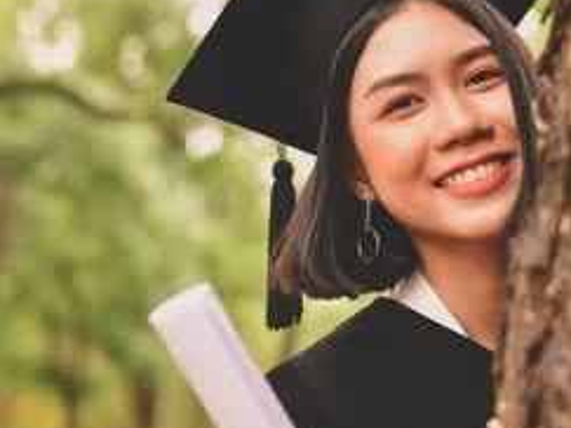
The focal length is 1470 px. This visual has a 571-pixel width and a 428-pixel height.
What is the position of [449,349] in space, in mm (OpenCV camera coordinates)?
(268, 220, 2382)

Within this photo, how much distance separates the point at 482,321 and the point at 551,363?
120cm

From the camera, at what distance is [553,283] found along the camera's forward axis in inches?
48.7

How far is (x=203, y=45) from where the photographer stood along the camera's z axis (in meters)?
2.58

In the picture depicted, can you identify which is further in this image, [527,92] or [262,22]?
[262,22]

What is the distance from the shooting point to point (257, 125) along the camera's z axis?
105 inches

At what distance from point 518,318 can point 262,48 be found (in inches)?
56.1

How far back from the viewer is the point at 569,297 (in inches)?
47.4

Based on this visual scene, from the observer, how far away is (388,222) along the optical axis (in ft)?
8.36

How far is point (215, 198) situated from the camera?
25.1m

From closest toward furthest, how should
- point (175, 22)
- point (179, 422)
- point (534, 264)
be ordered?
point (534, 264) < point (175, 22) < point (179, 422)

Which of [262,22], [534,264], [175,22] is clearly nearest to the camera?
[534,264]

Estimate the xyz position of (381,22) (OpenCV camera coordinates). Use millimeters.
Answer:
(156, -311, 2372)

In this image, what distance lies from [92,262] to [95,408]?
51.1 ft

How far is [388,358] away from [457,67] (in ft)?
1.61

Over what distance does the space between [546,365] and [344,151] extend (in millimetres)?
1298

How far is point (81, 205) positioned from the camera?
21427 mm

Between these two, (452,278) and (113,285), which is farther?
(113,285)

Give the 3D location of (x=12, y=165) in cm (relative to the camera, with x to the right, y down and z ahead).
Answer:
(-338, -60, 1857)

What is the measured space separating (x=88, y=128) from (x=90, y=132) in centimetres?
9

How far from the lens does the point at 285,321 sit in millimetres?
2587

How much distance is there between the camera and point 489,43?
7.45 feet

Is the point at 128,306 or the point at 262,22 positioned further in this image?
the point at 128,306
